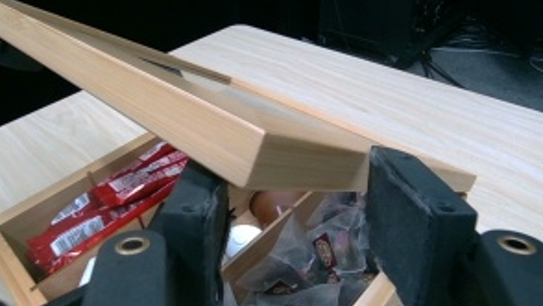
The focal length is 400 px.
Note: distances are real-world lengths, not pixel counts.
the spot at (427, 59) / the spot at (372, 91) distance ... 1.49 meters.
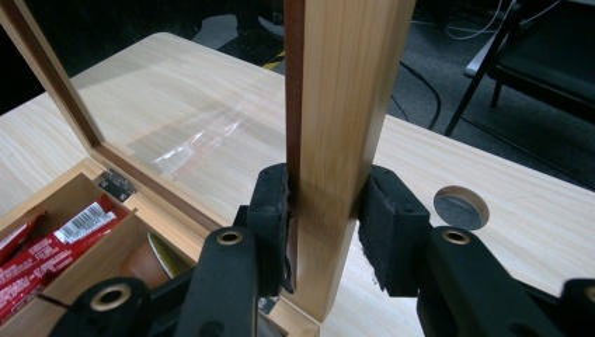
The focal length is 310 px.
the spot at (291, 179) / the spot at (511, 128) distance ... 1.42 meters.
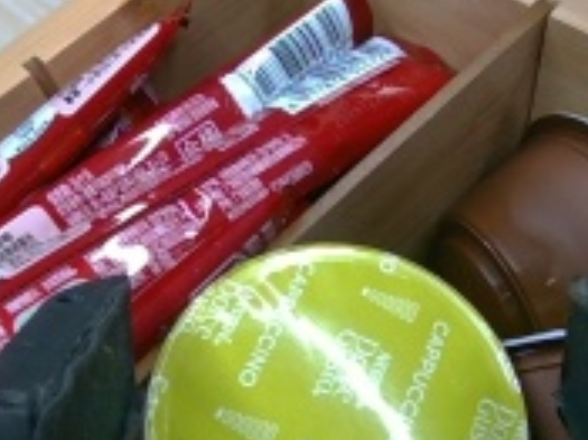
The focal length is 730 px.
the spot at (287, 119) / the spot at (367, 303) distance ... 0.05 meters.
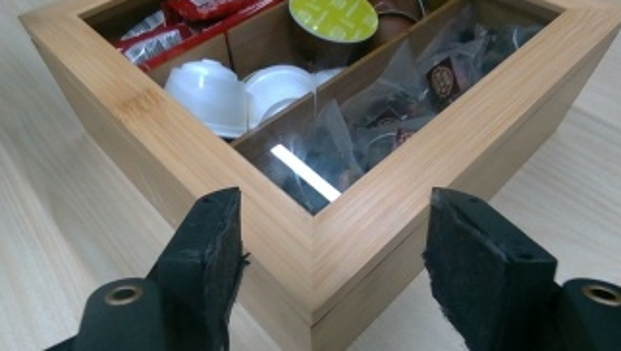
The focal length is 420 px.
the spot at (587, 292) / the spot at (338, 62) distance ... 0.20 meters.
